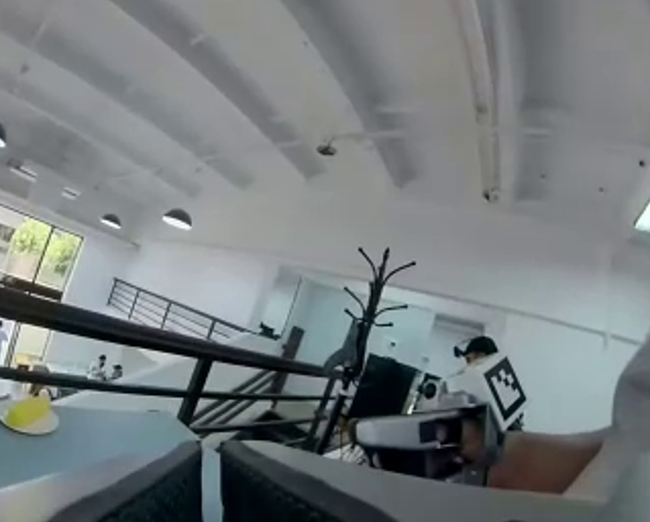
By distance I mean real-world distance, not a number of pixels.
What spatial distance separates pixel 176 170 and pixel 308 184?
2.51 metres

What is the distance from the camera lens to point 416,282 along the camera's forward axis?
413.0 centimetres

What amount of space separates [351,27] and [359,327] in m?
2.45

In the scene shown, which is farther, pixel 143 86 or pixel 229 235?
pixel 229 235

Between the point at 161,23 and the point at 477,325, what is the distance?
5.99 metres

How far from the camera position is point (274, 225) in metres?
5.29

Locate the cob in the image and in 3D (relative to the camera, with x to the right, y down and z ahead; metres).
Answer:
(27, 410), at (-0.625, 0.333, 0.411)

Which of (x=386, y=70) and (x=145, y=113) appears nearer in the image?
(x=386, y=70)

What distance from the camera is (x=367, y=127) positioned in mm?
3379

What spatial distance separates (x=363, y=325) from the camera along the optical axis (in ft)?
5.14

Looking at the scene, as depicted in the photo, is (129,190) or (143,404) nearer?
(143,404)

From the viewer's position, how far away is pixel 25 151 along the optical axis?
4042mm

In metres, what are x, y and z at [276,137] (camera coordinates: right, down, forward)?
(-0.596, -1.708, 4.169)

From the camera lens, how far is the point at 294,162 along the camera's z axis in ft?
15.16

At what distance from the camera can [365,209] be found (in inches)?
185.58

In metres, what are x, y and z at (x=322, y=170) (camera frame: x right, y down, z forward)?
(0.006, -1.405, 4.898)

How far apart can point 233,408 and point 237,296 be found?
7.118ft

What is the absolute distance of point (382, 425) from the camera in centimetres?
26.3
